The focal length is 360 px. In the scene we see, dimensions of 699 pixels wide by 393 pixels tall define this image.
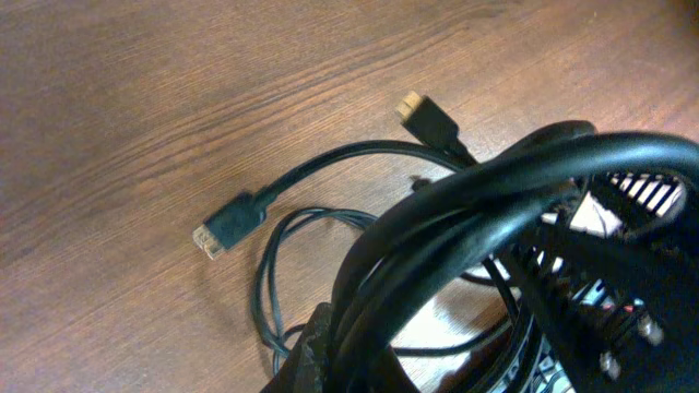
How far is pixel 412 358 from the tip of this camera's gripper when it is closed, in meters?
0.300

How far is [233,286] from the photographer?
31.1 cm

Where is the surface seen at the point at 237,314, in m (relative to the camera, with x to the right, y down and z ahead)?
(-0.099, 0.103, 0.311)

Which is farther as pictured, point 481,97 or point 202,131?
point 481,97

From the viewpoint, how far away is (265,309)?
0.318 metres

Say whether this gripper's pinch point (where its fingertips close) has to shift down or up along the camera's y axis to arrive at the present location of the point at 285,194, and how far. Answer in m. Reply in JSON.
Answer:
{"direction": "up", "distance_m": 0.036}

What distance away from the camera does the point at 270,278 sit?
0.320 m

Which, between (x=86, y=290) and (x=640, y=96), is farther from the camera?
(x=640, y=96)

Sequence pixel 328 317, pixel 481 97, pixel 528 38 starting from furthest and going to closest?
1. pixel 528 38
2. pixel 481 97
3. pixel 328 317

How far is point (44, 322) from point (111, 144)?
14.6 cm

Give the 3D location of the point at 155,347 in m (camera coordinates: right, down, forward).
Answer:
(-0.160, 0.124, 0.289)

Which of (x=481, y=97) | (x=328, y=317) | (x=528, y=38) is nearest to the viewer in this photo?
(x=328, y=317)

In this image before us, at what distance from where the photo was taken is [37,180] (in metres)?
0.274

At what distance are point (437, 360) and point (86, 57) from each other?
0.428m

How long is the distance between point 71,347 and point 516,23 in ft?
1.838

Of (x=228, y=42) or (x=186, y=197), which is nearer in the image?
(x=186, y=197)

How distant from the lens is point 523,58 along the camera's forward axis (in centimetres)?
43.3

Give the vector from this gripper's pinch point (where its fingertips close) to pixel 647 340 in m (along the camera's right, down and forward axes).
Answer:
(0.087, 0.008, 0.007)

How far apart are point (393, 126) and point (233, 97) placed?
161mm

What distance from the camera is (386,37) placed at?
1.237 feet

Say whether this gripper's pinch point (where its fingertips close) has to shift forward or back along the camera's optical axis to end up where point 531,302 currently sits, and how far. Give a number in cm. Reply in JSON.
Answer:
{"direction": "forward", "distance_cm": 4.2}

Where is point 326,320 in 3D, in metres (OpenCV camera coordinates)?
(-0.006, 0.028, 0.081)

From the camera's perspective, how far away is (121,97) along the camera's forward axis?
296 millimetres

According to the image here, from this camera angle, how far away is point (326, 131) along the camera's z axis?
0.348 metres

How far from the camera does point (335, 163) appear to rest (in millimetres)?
348

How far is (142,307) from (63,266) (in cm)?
6.6

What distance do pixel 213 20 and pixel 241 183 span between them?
0.505 feet
